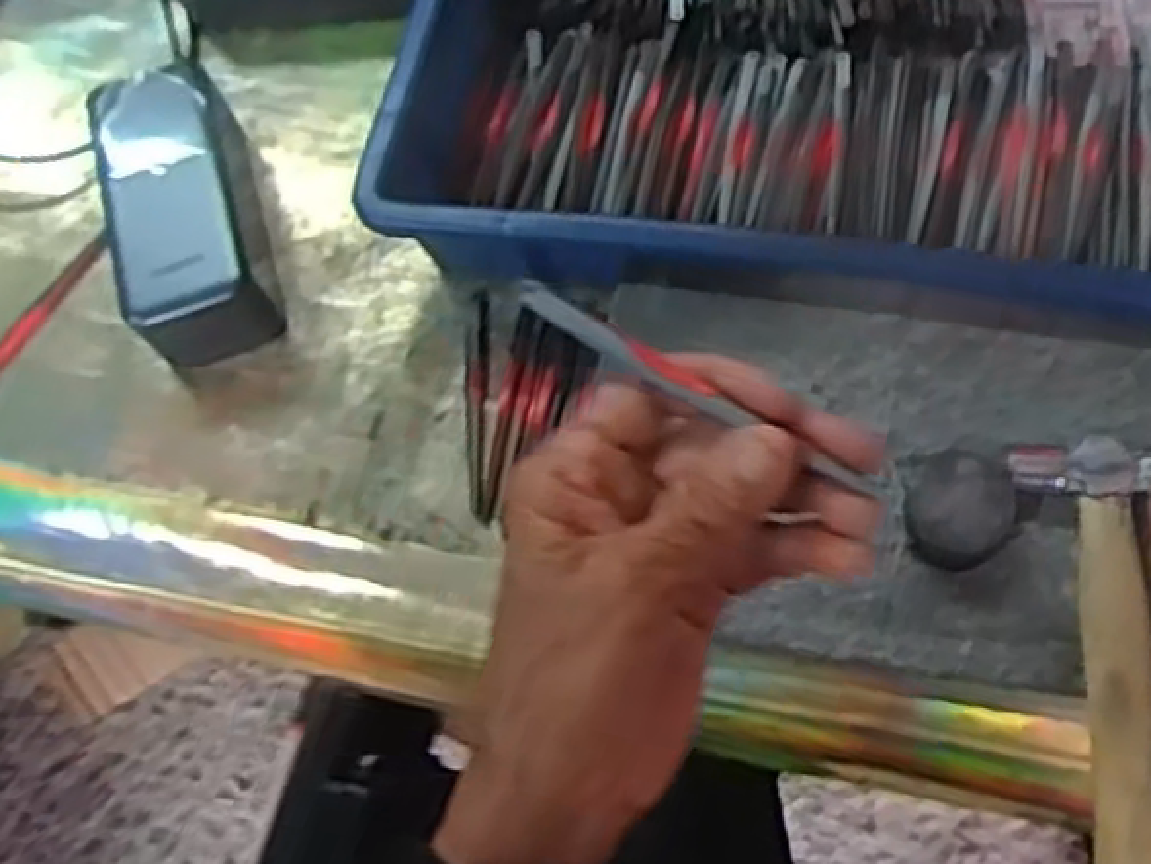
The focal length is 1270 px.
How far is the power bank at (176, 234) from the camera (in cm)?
57.1
